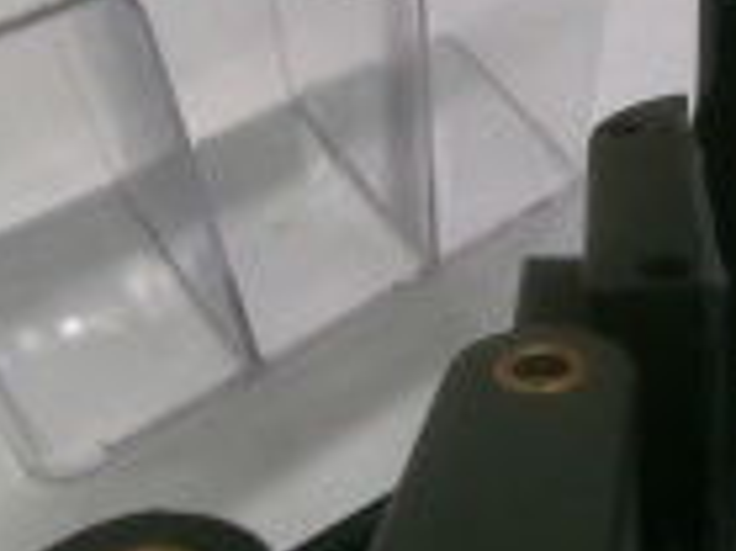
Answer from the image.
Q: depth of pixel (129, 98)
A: 16.5 cm, roughly.
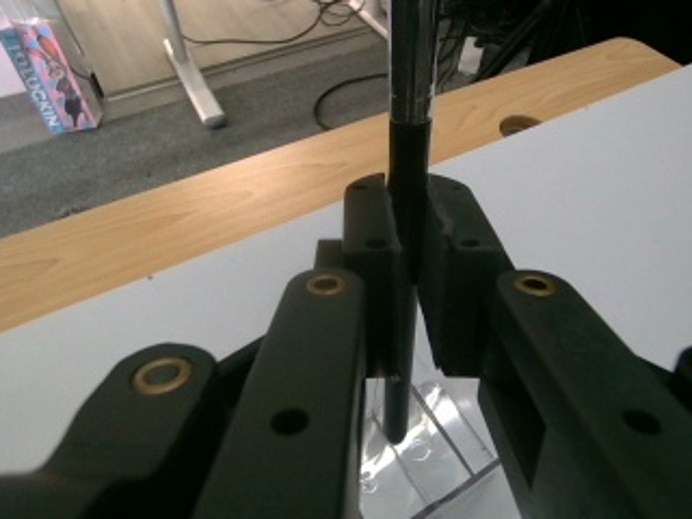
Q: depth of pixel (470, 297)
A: 8.7 cm, roughly.
